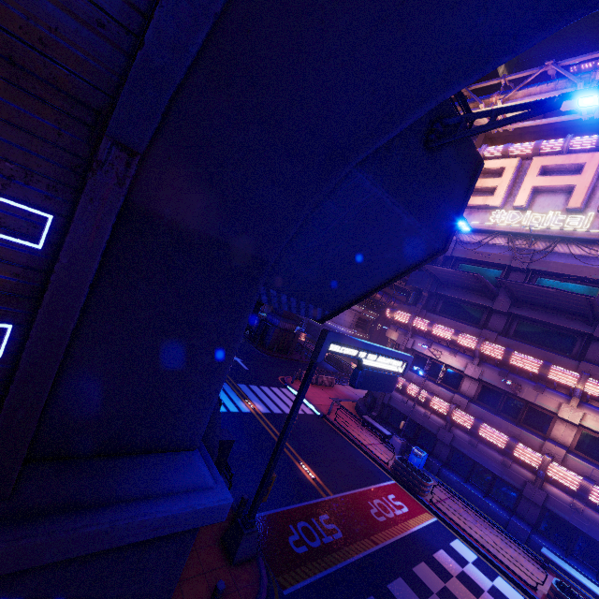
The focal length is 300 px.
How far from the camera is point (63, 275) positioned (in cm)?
356

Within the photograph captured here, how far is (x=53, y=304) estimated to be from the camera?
3584 millimetres

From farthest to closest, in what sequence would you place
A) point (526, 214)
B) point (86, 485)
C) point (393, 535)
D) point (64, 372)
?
point (526, 214) → point (393, 535) → point (86, 485) → point (64, 372)

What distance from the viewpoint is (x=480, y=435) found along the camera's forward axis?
18.3 metres

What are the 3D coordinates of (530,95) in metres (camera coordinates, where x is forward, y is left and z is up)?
(18.16, -13.99, 12.34)

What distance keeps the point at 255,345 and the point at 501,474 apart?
2439 centimetres

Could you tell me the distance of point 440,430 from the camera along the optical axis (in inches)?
792

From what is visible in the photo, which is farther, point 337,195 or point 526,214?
point 526,214

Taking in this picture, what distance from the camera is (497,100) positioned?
19.0m

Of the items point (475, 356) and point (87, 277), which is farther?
point (475, 356)

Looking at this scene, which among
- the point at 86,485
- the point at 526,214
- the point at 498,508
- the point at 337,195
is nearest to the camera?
the point at 86,485

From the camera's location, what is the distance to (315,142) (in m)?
4.23

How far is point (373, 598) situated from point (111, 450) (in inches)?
400

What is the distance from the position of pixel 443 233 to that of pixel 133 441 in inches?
335

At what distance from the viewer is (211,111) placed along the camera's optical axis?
3.63 metres

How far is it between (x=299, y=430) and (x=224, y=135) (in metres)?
18.1

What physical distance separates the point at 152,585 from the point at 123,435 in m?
3.04

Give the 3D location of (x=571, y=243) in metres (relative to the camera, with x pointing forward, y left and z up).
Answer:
(17.59, -15.97, 3.27)

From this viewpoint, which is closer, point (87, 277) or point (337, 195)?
point (87, 277)

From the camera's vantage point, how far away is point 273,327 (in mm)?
35031

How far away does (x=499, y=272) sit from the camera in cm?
2086

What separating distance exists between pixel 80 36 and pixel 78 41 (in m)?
0.06

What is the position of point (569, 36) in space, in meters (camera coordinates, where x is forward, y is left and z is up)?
(78.75, -71.00, 69.03)
